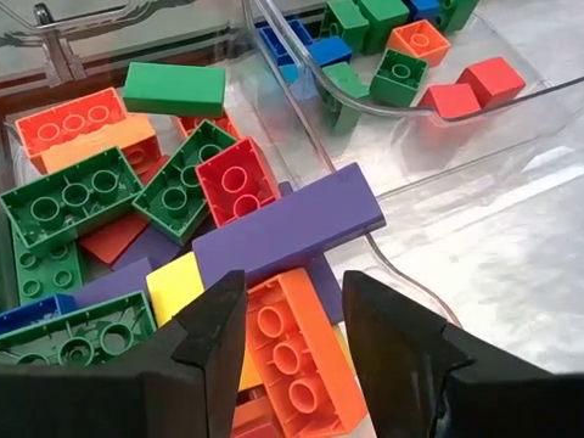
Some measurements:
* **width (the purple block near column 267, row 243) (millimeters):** 28
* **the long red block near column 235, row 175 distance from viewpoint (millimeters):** 190
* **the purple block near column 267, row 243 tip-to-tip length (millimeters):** 74
